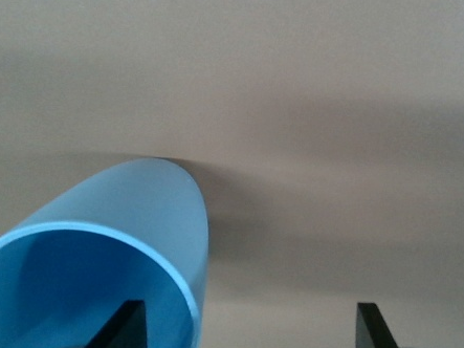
the empty cup at <100, 260> offset from the gripper tips along pointing direction = 0.041 m
the empty cup at <100, 260> side-to-side offset relative to the gripper = 0.080 m to the left
gripper-frame up/down to the empty cup at <100, 260> = 0.009 m up
